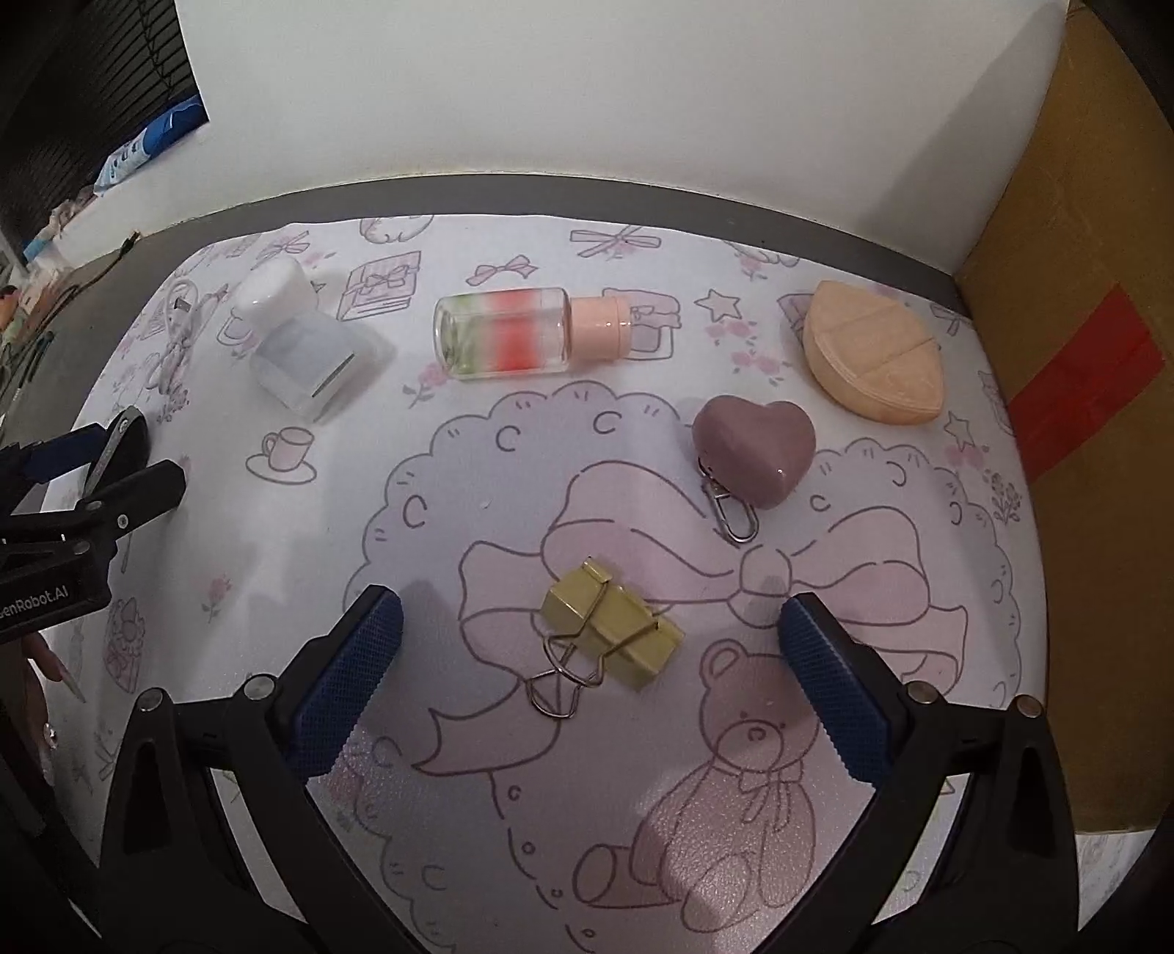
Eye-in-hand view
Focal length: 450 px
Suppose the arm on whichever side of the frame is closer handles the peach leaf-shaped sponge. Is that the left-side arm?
no

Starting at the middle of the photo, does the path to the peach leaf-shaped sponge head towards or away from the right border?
towards

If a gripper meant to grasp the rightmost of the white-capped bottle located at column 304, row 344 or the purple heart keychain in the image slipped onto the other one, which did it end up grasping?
the white-capped bottle

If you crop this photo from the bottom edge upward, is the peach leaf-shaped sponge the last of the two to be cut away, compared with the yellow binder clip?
yes

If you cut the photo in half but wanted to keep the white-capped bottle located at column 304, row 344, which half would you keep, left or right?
left

